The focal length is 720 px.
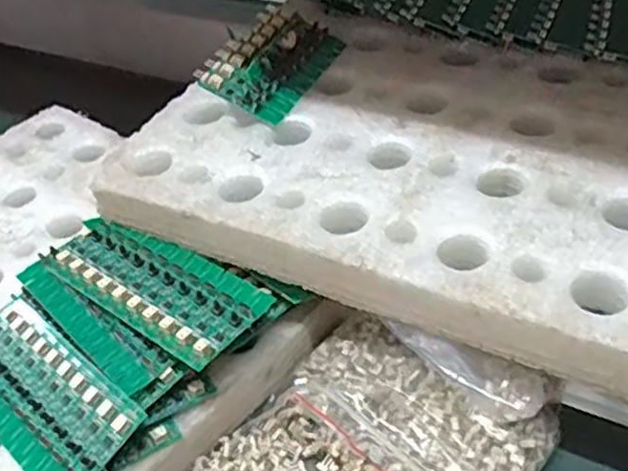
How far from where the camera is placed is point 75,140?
62.7 centimetres

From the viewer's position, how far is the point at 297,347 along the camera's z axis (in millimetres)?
443

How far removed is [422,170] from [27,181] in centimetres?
34.1

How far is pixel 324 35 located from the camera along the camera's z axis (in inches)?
21.21

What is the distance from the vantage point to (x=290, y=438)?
41.4 cm

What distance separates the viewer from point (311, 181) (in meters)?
0.431

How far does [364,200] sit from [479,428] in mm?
141

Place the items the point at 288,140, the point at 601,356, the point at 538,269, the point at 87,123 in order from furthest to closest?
the point at 87,123 > the point at 288,140 > the point at 538,269 > the point at 601,356

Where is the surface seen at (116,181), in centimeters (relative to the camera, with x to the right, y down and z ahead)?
(-12.7, -3.4, 46.0)

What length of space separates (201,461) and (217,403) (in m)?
0.034

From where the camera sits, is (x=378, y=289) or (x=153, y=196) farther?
(x=153, y=196)

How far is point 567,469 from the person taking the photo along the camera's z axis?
39.1 cm

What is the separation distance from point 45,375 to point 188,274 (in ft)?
0.326

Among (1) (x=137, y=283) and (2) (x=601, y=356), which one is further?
(1) (x=137, y=283)

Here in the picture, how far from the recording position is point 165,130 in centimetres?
49.3

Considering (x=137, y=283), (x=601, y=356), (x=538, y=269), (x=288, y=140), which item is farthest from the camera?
(x=288, y=140)

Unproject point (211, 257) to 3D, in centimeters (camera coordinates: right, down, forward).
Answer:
(-6.4, 1.4, 44.8)

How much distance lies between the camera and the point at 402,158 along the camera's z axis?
0.442m

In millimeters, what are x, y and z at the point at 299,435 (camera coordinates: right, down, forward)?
(-8, 116, 415)

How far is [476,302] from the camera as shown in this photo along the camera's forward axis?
0.355 meters

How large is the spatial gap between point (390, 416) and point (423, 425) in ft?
0.086

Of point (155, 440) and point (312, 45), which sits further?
point (312, 45)

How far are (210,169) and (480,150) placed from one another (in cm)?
16.7
